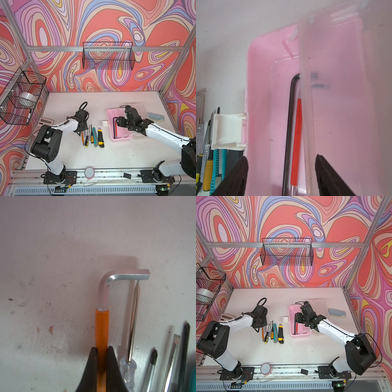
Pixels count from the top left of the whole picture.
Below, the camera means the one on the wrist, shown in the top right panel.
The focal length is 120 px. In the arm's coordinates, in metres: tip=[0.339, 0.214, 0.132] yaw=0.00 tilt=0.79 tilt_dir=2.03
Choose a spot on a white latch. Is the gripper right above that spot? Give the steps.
White latch: pixel (227, 130)
Where the gripper would land: (307, 141)
Error right in the picture ~ -0.108 m
Error up in the picture ~ 0.018 m
Picture right, in the arm's axes = (cos(yaw), sin(yaw)) = (cos(0.00), sin(0.00)) = (1.000, 0.000)
Picture up, in the arm's axes = (-sin(yaw), cos(yaw)) = (0.000, 1.000)
Move = error right * picture right + error up * picture up = -0.108 * (1.000, 0.000) + 0.018 * (0.000, 1.000) = (-0.108, 0.018) m
Goal = tip + move = (0.339, 0.214) + (-0.108, 0.018) = (0.231, 0.232) m
Length of the move = sqrt((-0.108)**2 + 0.018**2) = 0.109 m
Lined up (within 0.02 m)? 0.109 >= 0.02, so no
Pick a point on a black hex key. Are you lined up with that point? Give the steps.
Black hex key: pixel (289, 126)
Where the gripper would land: (307, 141)
Error right in the picture ~ -0.030 m
Error up in the picture ~ 0.023 m
Picture right, in the arm's axes = (cos(yaw), sin(yaw)) = (cos(0.00), sin(0.00)) = (1.000, 0.000)
Picture up, in the arm's axes = (-sin(yaw), cos(yaw)) = (0.000, 1.000)
Move = error right * picture right + error up * picture up = -0.030 * (1.000, 0.000) + 0.023 * (0.000, 1.000) = (-0.030, 0.023) m
Goal = tip + move = (0.339, 0.214) + (-0.030, 0.023) = (0.309, 0.237) m
Length of the move = sqrt((-0.030)**2 + 0.023**2) = 0.038 m
Lined up (within 0.02 m)? 0.038 >= 0.02, so no
